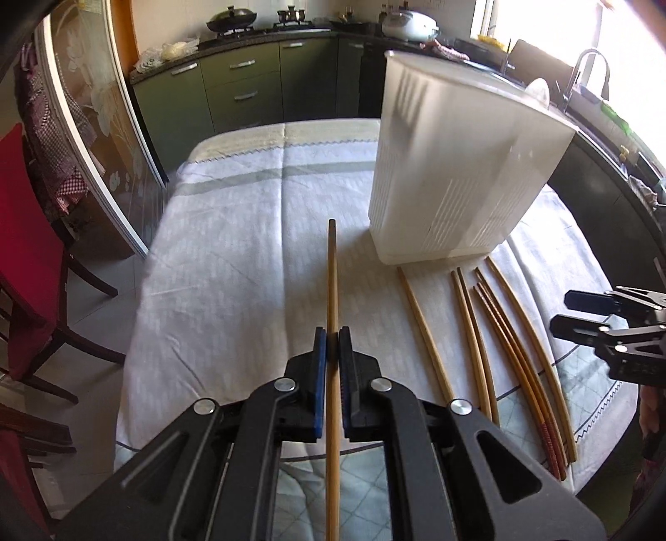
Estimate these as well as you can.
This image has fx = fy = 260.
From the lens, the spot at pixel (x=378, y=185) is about 17.7 centimetres away.
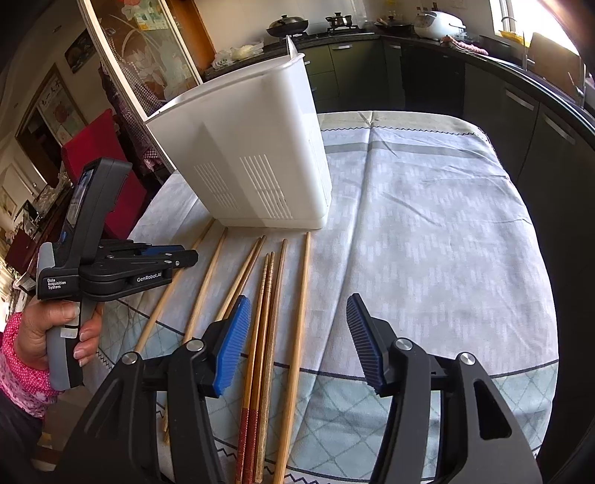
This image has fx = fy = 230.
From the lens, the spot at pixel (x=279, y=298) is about 19.6 centimetres away.
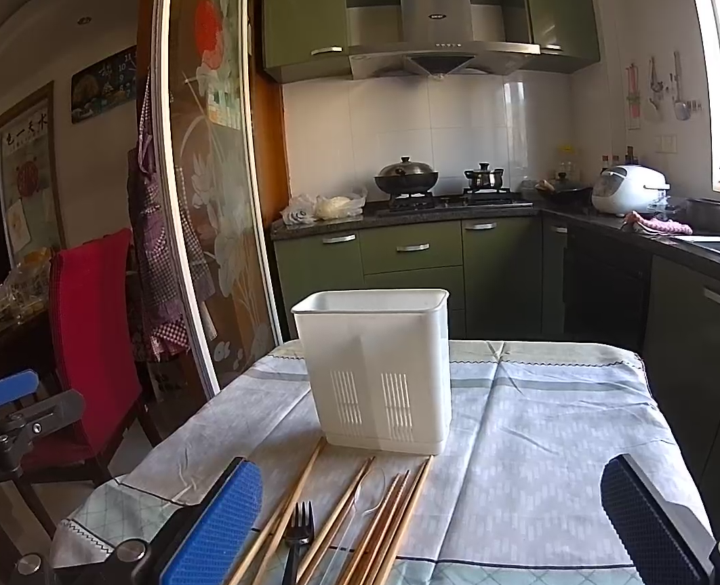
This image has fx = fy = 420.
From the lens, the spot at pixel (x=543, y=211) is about 177.1 centimetres away.
